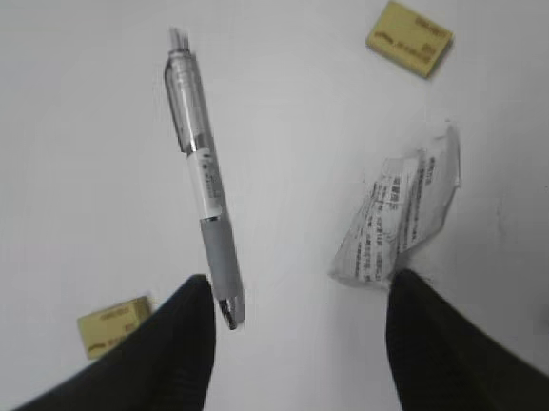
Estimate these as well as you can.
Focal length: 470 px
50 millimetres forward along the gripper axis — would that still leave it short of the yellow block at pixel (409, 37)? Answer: Yes.
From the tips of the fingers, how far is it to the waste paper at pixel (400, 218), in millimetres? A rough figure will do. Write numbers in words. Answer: Seventy-two millimetres.
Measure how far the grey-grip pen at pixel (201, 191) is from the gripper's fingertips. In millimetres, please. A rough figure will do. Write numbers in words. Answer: One hundred eighteen millimetres.
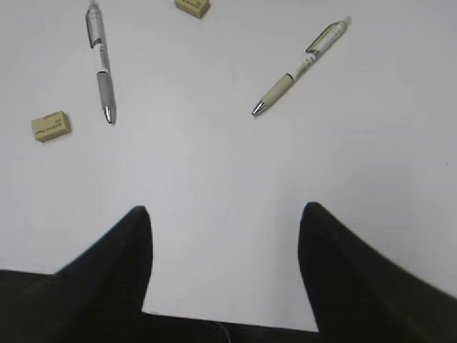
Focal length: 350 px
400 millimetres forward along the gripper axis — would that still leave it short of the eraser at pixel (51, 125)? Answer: No.
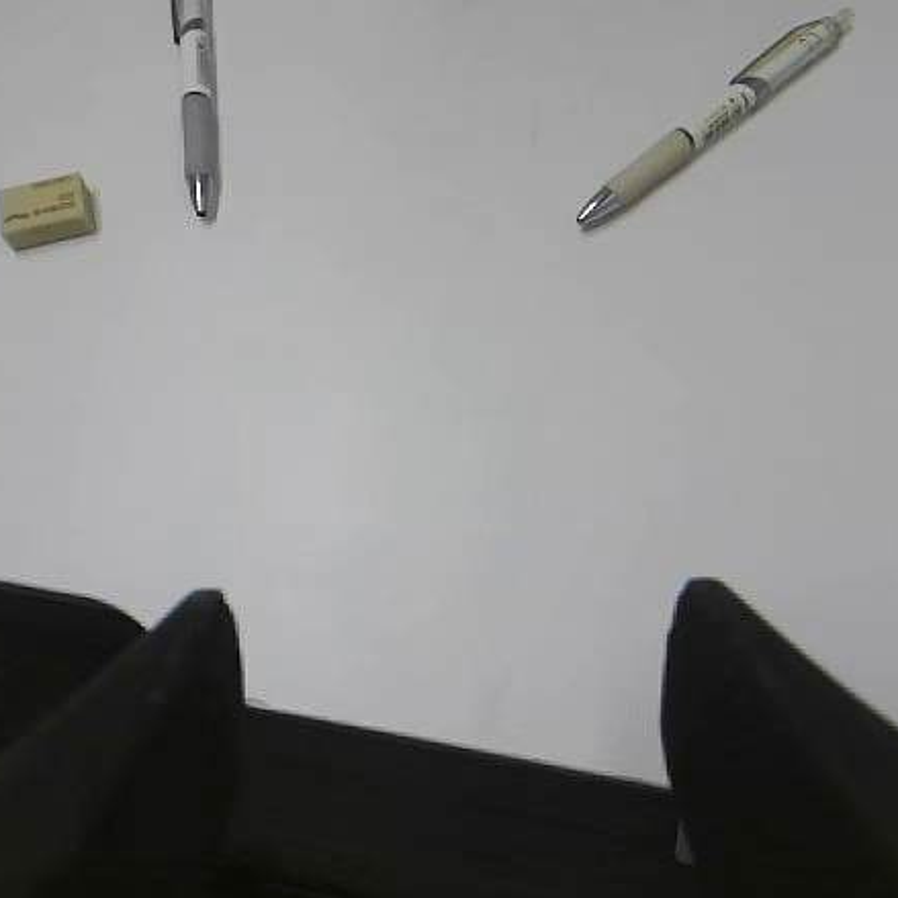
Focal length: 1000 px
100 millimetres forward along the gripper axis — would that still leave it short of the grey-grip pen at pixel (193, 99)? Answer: Yes.
